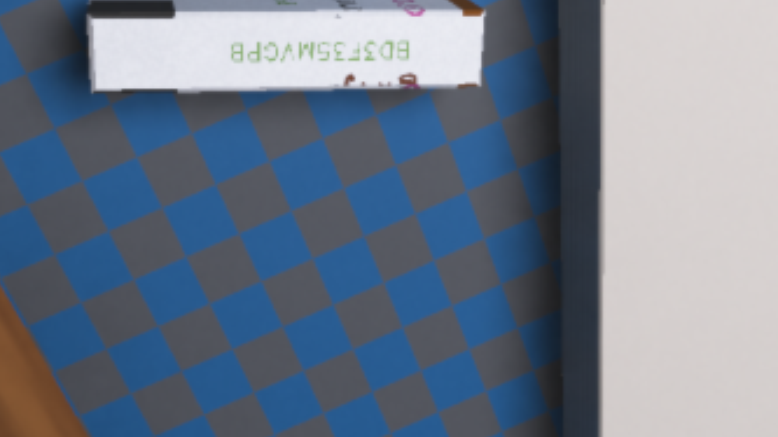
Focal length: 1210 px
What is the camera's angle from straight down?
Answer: 24 degrees
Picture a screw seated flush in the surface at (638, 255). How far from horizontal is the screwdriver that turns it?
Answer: 90 degrees
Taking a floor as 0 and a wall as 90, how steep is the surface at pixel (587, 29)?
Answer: 90 degrees
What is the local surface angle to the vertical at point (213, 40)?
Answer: 90 degrees
